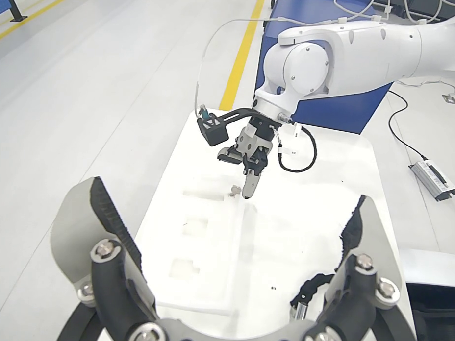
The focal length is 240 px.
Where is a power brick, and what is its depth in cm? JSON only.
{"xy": [434, 179], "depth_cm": 143.1}
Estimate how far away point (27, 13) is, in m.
2.491
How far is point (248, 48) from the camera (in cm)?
230.2
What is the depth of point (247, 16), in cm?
273.1
